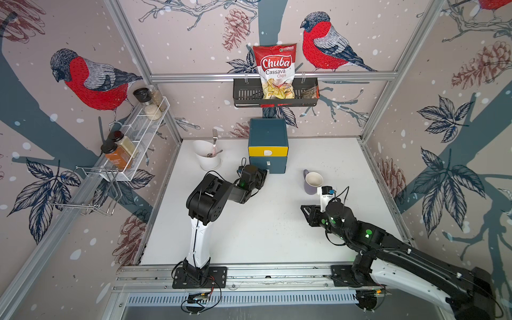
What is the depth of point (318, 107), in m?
1.137
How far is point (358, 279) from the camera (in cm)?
65.8
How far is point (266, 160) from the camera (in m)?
0.970
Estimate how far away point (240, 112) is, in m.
1.157
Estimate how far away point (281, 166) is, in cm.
101.3
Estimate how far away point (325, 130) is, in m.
1.237
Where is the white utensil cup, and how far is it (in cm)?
(212, 162), 102.6 cm
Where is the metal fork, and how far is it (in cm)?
(215, 134), 104.6 cm
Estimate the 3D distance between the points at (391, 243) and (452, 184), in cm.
40.8
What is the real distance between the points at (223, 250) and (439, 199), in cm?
88.5
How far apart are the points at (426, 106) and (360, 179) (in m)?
0.435
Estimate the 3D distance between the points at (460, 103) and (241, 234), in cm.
95.2
